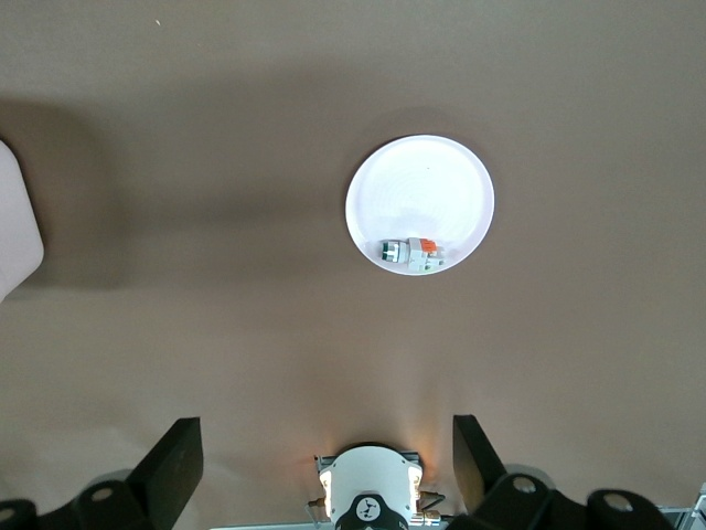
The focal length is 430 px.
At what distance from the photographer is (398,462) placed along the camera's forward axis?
0.748 meters

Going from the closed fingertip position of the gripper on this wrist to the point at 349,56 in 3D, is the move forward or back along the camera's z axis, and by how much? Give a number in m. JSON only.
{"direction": "forward", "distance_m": 0.304}

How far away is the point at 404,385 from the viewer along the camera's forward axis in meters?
0.693

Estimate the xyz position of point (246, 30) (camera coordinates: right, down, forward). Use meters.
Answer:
(-0.117, -0.254, 0.456)

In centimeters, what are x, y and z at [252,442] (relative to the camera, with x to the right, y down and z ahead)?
(-18.5, 31.4, 76.1)

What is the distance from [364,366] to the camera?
674 millimetres

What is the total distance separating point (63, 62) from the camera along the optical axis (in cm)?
47.2

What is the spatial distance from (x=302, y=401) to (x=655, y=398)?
0.588m

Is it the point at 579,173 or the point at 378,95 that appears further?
the point at 579,173

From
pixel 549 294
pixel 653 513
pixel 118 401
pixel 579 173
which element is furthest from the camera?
pixel 118 401

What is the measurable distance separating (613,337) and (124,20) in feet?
2.510

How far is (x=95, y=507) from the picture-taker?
9.8 centimetres

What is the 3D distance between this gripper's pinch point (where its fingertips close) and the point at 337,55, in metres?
0.421

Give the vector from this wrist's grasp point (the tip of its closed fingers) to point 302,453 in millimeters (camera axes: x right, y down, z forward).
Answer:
(-85, 280, 611)

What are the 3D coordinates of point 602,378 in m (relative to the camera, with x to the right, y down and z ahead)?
(0.400, 0.180, 0.683)

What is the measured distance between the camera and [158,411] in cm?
72.6

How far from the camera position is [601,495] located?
0.099 m

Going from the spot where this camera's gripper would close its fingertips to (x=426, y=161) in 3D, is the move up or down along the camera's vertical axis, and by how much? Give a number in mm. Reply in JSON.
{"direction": "up", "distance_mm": 187}

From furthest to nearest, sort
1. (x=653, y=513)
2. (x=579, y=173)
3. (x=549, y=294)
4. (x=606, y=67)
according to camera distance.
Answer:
(x=549, y=294)
(x=579, y=173)
(x=606, y=67)
(x=653, y=513)

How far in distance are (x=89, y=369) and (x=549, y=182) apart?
0.740 metres

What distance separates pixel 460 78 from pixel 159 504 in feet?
1.591

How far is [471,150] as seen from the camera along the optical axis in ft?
1.686

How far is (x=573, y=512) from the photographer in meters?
0.100

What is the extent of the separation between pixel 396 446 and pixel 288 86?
24.20 inches

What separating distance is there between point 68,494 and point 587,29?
1148 millimetres

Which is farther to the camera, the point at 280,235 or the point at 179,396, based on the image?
the point at 179,396
